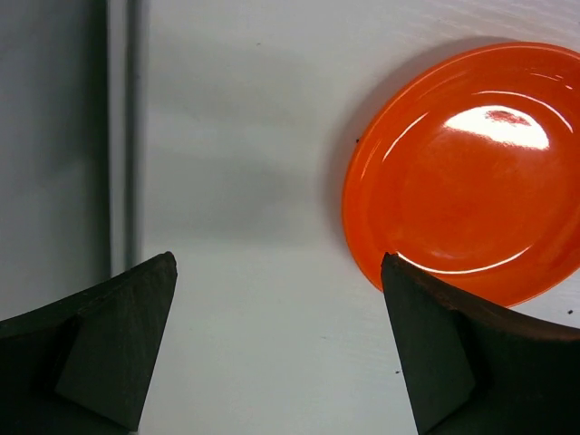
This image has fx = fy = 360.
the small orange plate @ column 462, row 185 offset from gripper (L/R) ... Right: 99 mm.
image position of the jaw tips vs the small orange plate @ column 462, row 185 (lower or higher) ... Lower.
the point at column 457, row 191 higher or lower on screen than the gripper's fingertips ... Higher.
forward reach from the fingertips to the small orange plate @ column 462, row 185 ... 55 mm.
